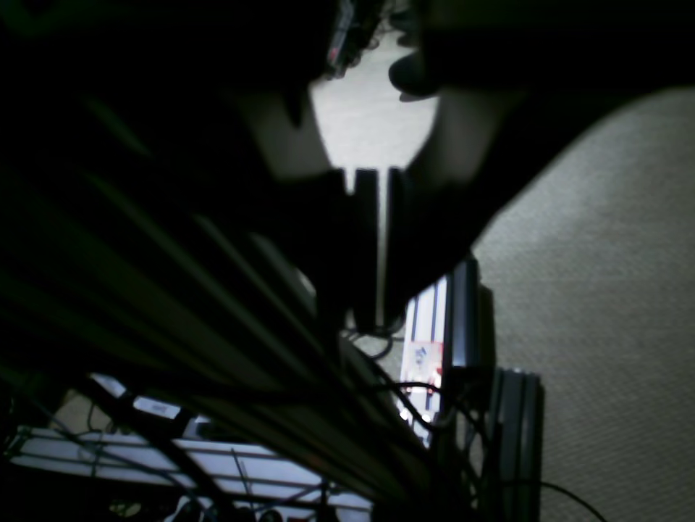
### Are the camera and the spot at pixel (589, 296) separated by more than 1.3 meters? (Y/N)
N

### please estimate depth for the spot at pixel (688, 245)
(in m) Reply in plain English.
The spot at pixel (688, 245) sits 0.626 meters from the camera.

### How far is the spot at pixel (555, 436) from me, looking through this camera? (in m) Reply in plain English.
The picture puts the spot at pixel (555, 436) at a depth of 0.526 meters.

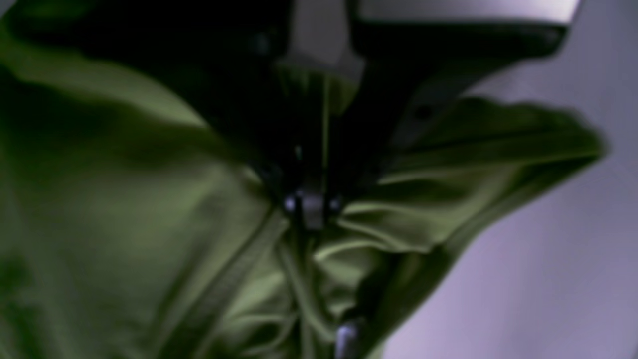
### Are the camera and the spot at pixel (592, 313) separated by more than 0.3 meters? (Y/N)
N

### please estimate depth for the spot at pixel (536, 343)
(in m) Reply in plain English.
The spot at pixel (536, 343) sits 0.174 meters from the camera.

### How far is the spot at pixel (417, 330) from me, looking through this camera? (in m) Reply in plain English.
The picture puts the spot at pixel (417, 330) at a depth of 0.153 meters.

